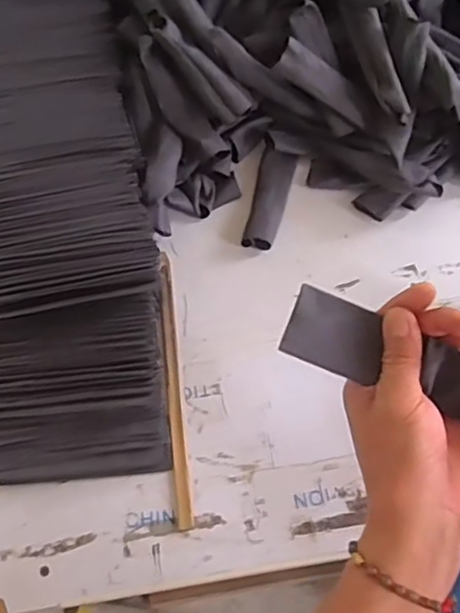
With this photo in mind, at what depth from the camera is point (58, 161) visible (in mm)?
604

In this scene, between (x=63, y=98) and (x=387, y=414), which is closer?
(x=387, y=414)

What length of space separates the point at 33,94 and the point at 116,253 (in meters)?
0.229

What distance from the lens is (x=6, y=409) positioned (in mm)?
542

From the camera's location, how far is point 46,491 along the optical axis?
0.546m

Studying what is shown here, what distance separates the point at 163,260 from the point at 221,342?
10.8cm

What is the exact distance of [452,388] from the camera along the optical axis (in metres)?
0.366

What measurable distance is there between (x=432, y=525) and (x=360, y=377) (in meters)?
0.090

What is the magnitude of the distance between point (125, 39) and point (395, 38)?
0.935 ft

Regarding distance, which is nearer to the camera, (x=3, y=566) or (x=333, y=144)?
(x=3, y=566)

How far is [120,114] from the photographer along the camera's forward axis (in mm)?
629

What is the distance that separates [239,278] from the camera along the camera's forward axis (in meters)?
0.637

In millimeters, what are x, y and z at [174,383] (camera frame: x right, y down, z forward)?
(-51, 72, 583)

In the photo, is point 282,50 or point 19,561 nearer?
point 19,561

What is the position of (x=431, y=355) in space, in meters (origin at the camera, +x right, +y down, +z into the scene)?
(0.119, 0.029, 0.370)

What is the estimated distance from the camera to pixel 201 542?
20.59 inches

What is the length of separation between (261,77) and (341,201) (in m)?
0.153

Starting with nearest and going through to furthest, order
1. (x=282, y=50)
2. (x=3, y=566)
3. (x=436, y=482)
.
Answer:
(x=436, y=482) → (x=3, y=566) → (x=282, y=50)

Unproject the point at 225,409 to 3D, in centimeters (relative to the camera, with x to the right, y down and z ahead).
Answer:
(-0.4, 9.5, 57.4)

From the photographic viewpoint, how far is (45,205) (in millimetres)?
572

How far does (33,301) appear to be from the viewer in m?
0.554

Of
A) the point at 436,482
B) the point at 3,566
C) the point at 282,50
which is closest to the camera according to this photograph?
the point at 436,482

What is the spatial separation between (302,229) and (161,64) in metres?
0.225
